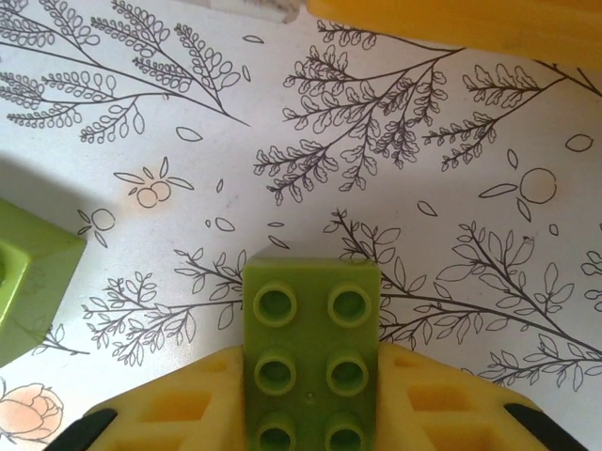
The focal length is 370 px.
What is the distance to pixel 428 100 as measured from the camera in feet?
0.287

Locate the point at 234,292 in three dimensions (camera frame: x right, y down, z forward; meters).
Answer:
(-0.018, 0.017, 0.093)

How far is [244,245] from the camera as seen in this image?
92 millimetres

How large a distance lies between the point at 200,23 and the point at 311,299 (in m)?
0.070

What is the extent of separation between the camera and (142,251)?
93mm

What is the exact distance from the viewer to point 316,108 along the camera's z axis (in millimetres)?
88

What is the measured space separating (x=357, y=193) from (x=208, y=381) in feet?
0.176

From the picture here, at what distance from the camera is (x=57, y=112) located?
89 mm

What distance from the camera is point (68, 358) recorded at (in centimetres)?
9.6

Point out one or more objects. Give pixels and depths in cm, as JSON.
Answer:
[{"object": "table", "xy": [424, 189], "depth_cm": 9.0}, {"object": "green brick", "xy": [312, 344], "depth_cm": 8.2}]

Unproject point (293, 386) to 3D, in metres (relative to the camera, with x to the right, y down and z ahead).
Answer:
(-0.002, 0.036, 0.083)

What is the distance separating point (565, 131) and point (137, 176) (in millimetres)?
105

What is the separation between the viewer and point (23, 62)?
0.088m

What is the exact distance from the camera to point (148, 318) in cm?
9.5
